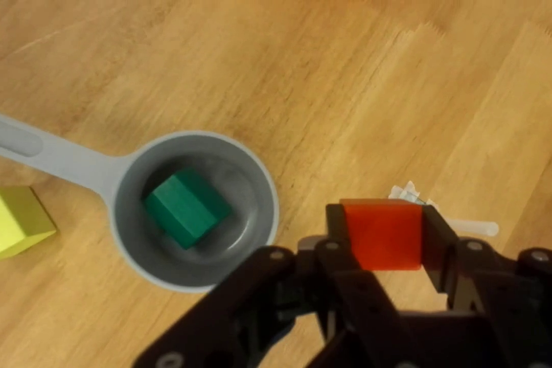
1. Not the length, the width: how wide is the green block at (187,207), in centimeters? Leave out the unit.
3.7
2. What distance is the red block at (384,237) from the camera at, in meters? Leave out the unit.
0.161
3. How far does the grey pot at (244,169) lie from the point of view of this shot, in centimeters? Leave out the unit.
23.9
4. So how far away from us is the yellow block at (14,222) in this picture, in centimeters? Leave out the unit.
20.8
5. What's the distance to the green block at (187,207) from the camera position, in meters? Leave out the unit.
0.217
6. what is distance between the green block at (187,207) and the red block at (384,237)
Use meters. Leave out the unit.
0.118
